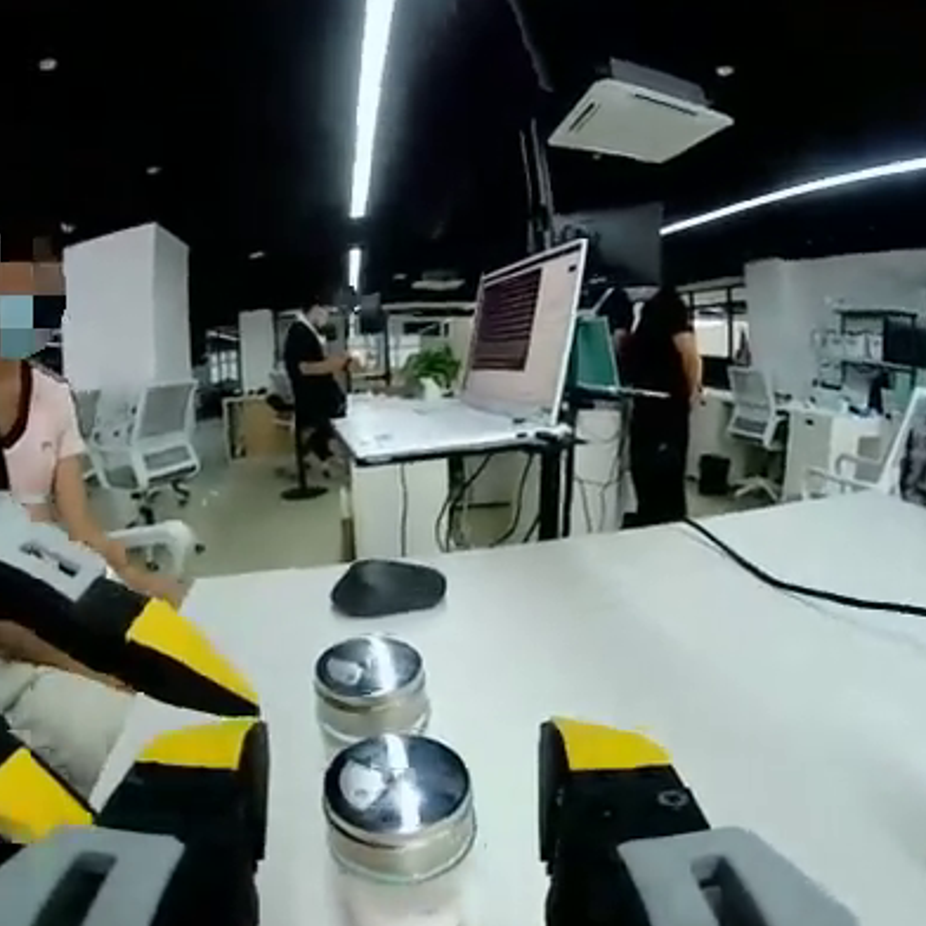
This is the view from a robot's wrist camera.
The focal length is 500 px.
Find the true width of the steel lid seen at (x=374, y=669). I need it in inches.
Answer:
roughly 1.7 inches
What's the depth of the monitor seen at (x=527, y=301) in this frame? I need it in inches.
Answer:
Close to 26.2 inches.
what is distance between the monitor seen at (x=527, y=301) and the steel lid seen at (x=374, y=669)
I need it in inches.
Answer:
Estimated: 24.7 inches.
